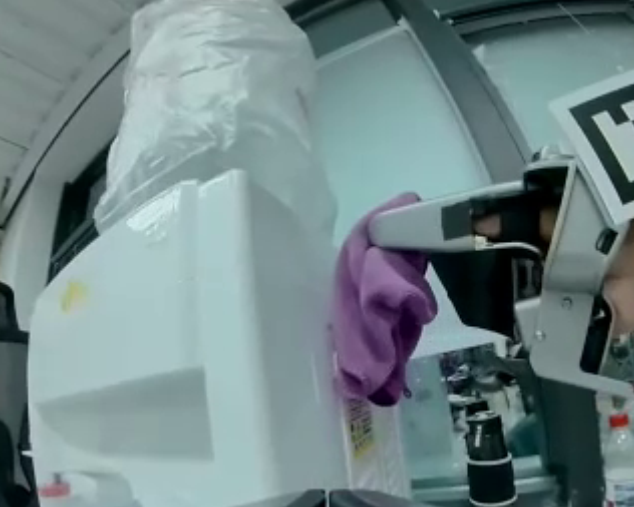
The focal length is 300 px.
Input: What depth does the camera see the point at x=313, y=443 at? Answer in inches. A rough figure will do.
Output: 5
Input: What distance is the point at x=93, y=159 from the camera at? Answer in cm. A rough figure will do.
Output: 210
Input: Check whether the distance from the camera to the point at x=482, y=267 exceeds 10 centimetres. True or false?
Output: True
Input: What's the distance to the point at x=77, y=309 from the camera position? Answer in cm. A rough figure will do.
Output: 18
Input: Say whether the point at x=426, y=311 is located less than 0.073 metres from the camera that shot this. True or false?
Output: False
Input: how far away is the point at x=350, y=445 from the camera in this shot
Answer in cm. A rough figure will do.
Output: 16
